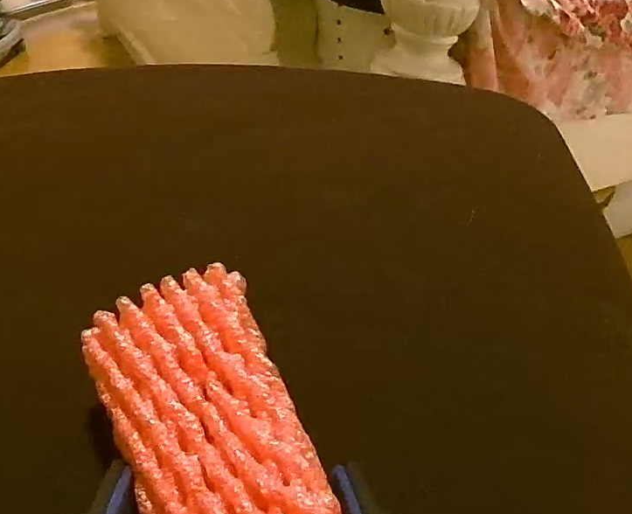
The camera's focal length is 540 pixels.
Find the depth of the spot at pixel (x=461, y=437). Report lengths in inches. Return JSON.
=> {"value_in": 5.3}
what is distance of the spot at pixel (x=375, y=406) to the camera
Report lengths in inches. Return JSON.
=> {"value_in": 5.5}
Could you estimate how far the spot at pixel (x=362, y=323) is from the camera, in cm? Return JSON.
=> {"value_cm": 16.1}
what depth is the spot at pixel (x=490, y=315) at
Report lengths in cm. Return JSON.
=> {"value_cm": 16.7}
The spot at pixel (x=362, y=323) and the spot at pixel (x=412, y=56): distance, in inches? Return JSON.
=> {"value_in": 15.6}
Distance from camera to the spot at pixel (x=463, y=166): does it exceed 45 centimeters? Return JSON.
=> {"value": false}
